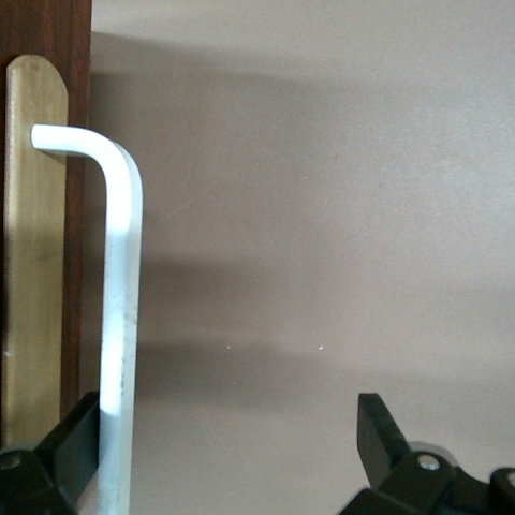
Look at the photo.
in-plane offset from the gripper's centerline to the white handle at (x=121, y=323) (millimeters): 33 left, then 46 up
